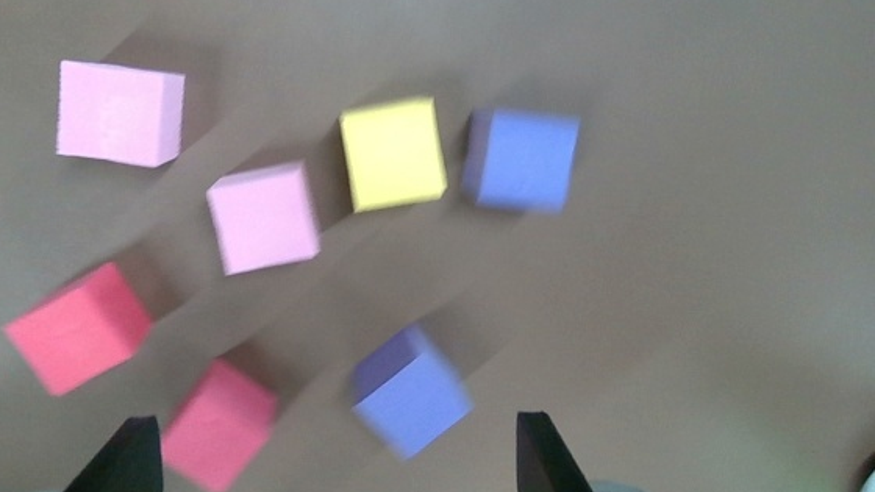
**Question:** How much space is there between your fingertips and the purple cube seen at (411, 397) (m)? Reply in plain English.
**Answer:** Around 0.288 meters to the purple cube seen at (411, 397).

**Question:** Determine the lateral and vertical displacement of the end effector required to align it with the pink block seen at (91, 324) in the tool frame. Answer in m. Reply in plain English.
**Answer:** The in-plane displacement from the gripper axis to the pink block seen at (91, 324) amounts to 0.181 meters to the left and 0.048 meters down.

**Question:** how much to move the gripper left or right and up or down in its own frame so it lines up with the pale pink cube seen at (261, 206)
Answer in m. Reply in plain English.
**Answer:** Aligning the claw with the pale pink cube seen at (261, 206) in the tool frame takes 0.065 meters to the left and 0.031 meters up.

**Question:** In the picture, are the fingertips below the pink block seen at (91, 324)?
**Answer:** Yes.

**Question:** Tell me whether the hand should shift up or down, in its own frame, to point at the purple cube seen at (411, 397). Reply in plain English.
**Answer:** For pointing at the purple cube seen at (411, 397), the required vertical shift in the gripper's frame is down.

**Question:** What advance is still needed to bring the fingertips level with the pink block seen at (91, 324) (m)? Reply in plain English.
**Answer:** 0.240 meters.

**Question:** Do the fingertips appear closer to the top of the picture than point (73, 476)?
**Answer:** Yes.

